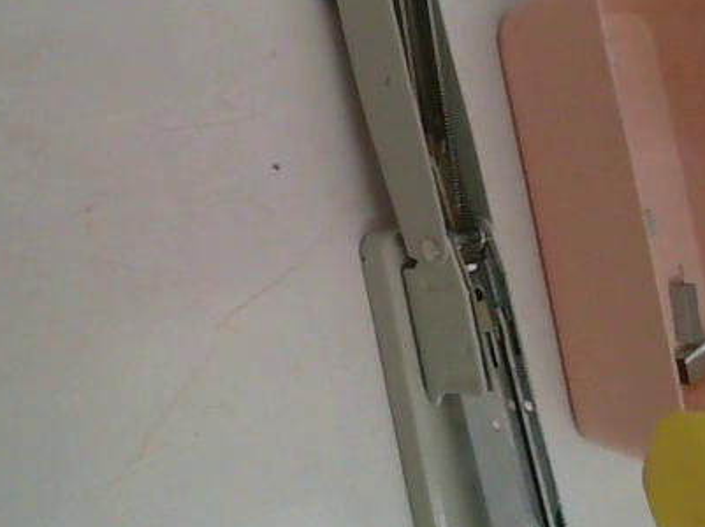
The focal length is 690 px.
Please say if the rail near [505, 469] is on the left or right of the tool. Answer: right
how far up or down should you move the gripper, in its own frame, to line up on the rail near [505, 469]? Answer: 0.076 meters down
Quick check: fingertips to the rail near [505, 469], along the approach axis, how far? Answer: 0.066 meters
